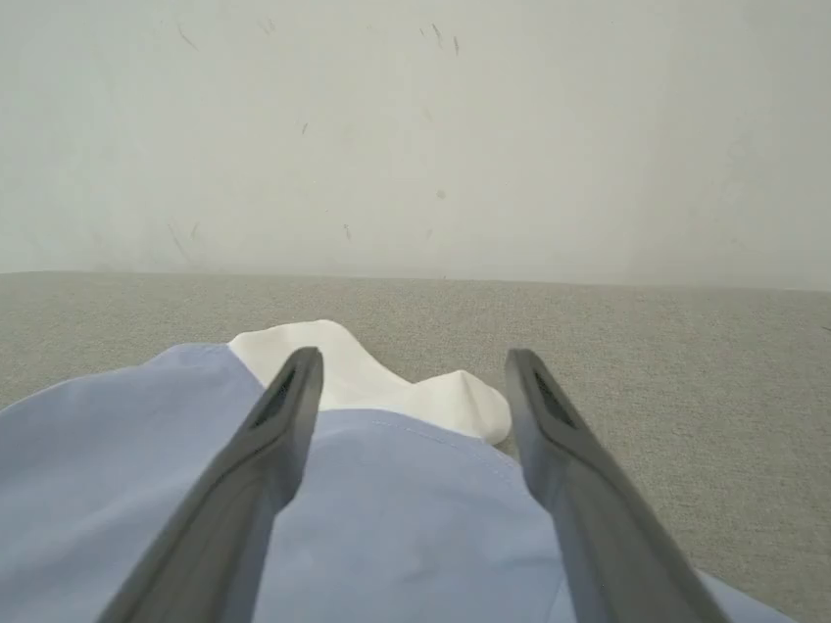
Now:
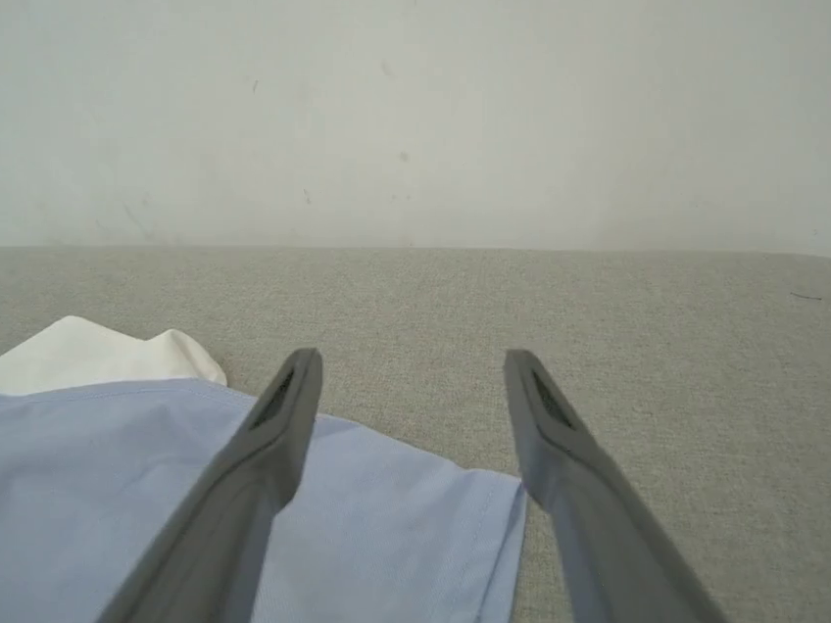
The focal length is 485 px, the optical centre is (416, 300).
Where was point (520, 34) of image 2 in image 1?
[555, 82]
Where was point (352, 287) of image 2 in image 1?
[394, 313]
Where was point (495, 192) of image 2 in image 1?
[527, 228]
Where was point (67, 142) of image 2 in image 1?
[125, 176]
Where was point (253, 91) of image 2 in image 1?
[302, 132]
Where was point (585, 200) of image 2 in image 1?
[615, 237]
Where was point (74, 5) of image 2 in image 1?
[143, 52]
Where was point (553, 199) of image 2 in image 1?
[584, 236]
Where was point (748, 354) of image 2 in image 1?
[783, 383]
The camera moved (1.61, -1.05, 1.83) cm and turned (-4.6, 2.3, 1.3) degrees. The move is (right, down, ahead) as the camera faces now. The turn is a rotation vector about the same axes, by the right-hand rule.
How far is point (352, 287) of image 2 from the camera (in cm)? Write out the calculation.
In image 1: (394, 313)
Lens distortion: small
Without the rotation = (394, 313) rotated by (4.6, -2.3, -1.3) degrees = (374, 275)
Disparity in x = 374 − 352 = 22 px
Pixels from centre = 374 − 416 = -42 px
Depth = (focal length × move right − pixels from centre × move ahead) ÷ disparity = (485 × 1.61 − (-42) × 1.83) ÷ 22 = (780.85 − (-76.86)) ÷ 22 = 857.71 ÷ 22 = 39.0 cm
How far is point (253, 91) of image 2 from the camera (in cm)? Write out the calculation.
In image 1: (302, 132)
Lens distortion: small
Without the rotation = (302, 132) rotated by (4.6, -2.3, -1.3) degrees = (273, 88)
Disparity in x = 273 − 253 = 20 px
Pixels from centre = 273 − 416 = -143 px
Depth = (focal length × move right − pixels from centre × move ahead) ÷ disparity = (485 × 1.61 − (-143) × 1.83) ÷ 20 = (780.85 − (-261.69)) ÷ 20 = 1042.54 ÷ 20 = 52.1 cm
